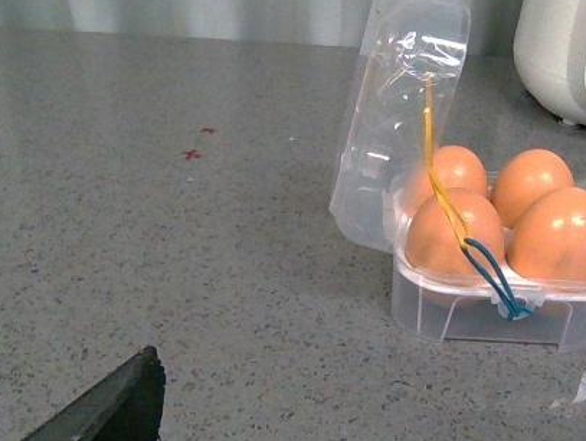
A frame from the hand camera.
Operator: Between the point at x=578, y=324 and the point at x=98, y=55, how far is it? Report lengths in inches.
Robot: 23.0
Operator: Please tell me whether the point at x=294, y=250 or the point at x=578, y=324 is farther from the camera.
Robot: point at x=294, y=250
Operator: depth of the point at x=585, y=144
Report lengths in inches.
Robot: 17.6
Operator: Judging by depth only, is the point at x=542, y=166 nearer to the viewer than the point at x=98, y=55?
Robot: Yes.
